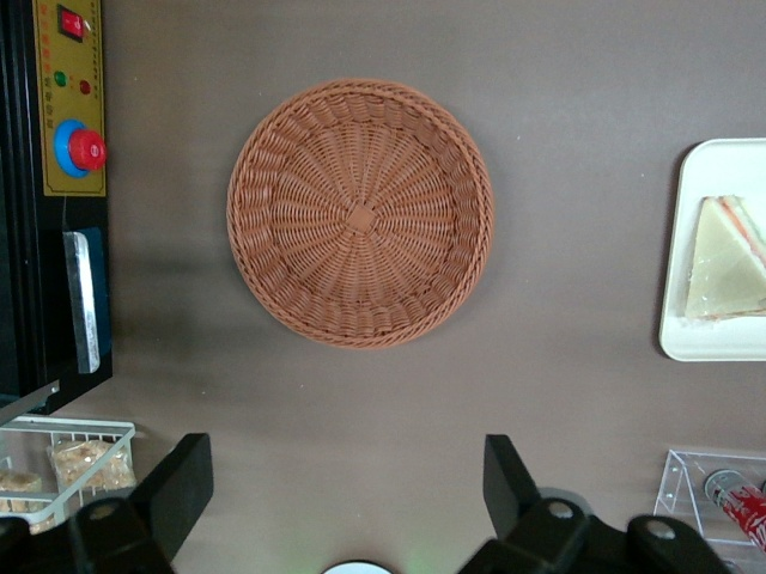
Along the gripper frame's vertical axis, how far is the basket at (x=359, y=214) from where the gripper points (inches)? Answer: 3.1 up
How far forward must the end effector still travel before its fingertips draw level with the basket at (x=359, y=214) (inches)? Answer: 15.8
